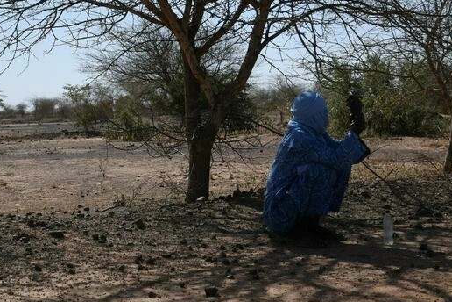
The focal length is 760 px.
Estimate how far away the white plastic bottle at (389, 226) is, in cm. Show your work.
Edges: (388, 212), (389, 245)
True size ≈ 24.3 cm
Apparent size = √((389 - 388)² + (245 - 212)²) = 33 px
Depth = focal length · true size / apparent size = 760 · 24.3 / 33 = 559.6 cm
